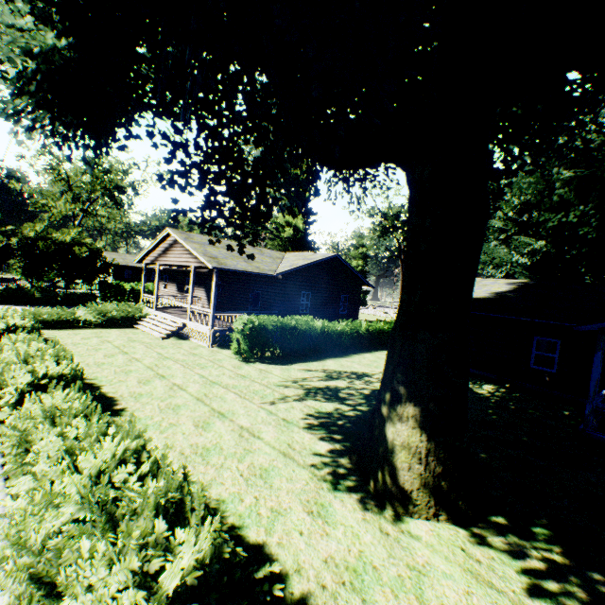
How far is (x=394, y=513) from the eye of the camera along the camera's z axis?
18.2 feet

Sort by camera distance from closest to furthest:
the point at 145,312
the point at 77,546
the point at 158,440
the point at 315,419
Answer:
the point at 77,546 → the point at 158,440 → the point at 315,419 → the point at 145,312

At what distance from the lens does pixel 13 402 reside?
276 inches

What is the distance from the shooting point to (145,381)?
1084 centimetres

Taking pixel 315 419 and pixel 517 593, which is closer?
pixel 517 593

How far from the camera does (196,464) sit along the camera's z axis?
21.0 feet

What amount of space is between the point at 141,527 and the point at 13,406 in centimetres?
654

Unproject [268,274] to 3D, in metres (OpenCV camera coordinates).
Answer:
(-2.07, -1.72, 18.67)

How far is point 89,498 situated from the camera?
3.36 metres

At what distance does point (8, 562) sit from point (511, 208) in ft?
105

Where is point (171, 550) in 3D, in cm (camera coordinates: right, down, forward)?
(-137, 260, 316)

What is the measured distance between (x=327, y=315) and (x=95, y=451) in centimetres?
2051

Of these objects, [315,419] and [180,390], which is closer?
[315,419]

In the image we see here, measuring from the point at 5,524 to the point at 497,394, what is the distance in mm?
16122

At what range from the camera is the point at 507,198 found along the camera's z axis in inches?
1037

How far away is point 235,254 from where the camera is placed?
64.7 ft

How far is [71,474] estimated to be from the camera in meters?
4.07

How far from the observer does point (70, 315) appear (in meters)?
18.2

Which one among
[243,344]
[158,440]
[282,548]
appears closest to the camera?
[282,548]

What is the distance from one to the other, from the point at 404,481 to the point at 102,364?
12.0 meters

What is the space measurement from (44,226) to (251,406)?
29.2 meters

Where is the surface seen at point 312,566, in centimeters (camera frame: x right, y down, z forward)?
(14, 379, 434)

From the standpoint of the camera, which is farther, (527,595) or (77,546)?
(527,595)
